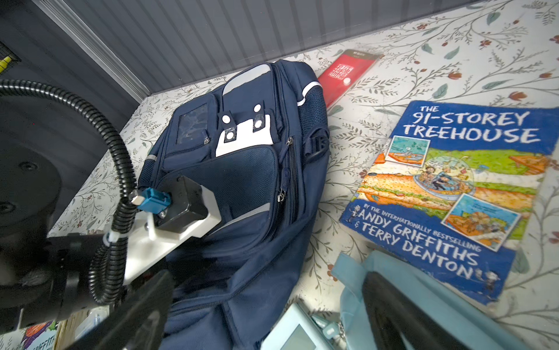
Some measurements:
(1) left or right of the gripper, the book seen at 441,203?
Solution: Right.
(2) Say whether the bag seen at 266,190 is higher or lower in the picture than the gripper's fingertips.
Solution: In the picture, the bag seen at 266,190 appears higher than the gripper's fingertips.
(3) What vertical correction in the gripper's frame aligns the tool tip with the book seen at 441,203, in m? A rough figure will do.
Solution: Shift 0.03 m down.
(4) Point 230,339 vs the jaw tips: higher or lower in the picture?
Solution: In the picture, point 230,339 appears lower than the jaw tips.
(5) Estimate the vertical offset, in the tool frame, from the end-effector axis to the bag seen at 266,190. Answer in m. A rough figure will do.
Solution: It's 0.04 m down.
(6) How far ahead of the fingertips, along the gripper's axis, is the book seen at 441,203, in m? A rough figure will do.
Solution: Still 0.10 m.
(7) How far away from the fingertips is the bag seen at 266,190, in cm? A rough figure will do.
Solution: About 16 cm straight-line.
